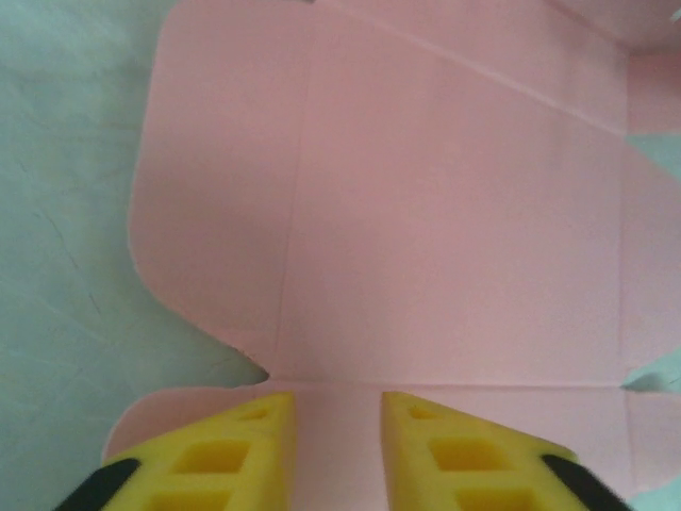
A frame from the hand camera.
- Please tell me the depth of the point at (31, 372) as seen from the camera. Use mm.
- 84 millimetres.
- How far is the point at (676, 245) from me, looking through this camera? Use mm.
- Somewhere near 192 millimetres.
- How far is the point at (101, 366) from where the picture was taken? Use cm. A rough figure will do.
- Depth: 9 centimetres.
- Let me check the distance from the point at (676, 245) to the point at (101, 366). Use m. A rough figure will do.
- About 0.23 metres.
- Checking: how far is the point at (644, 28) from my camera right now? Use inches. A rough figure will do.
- It's roughly 7 inches from the lens.
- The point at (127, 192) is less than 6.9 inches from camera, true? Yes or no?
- yes
